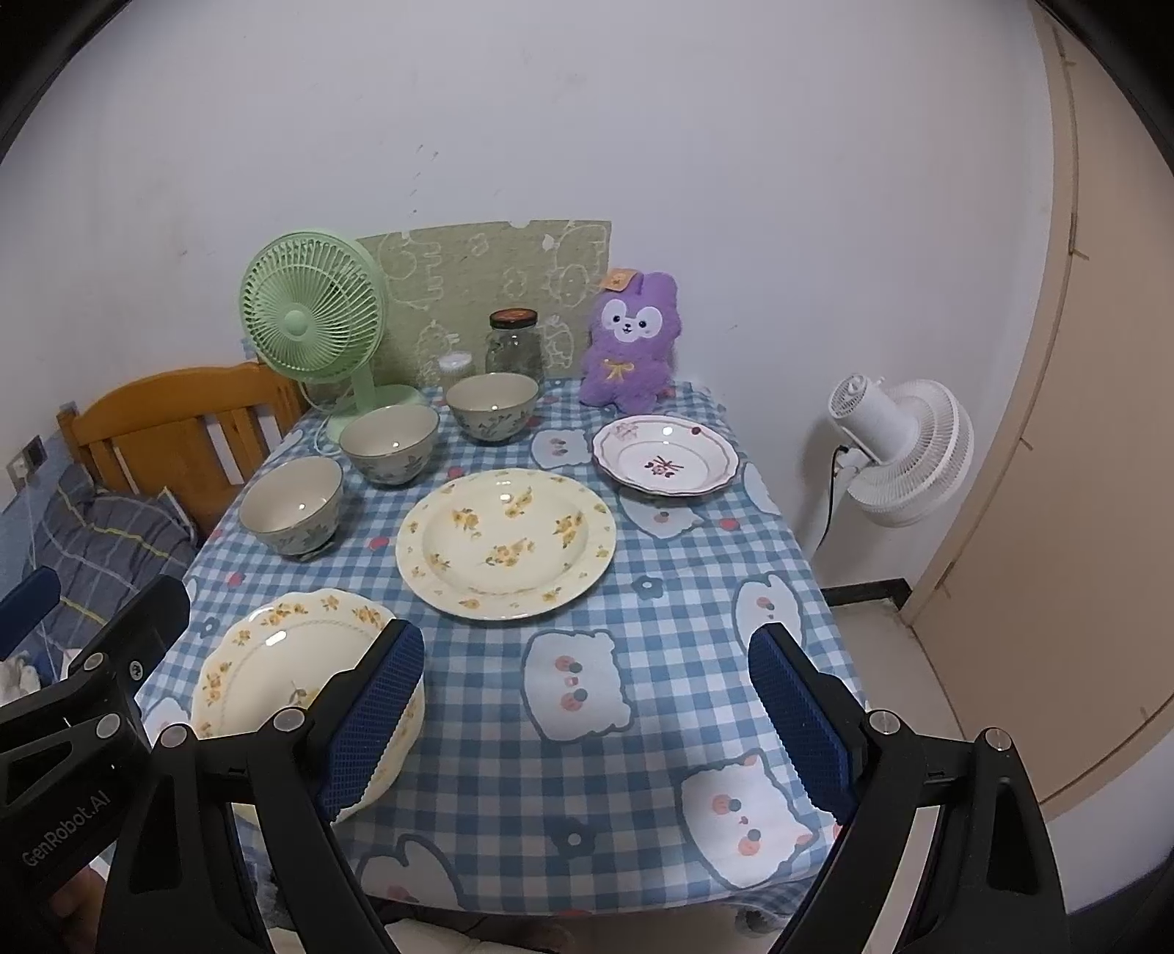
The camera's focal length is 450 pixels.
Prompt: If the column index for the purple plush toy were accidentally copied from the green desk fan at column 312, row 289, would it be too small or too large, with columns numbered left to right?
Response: too small

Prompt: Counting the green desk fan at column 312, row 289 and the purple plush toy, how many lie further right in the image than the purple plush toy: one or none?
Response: none

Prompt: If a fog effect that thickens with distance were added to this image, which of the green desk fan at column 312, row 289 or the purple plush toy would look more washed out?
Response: the purple plush toy

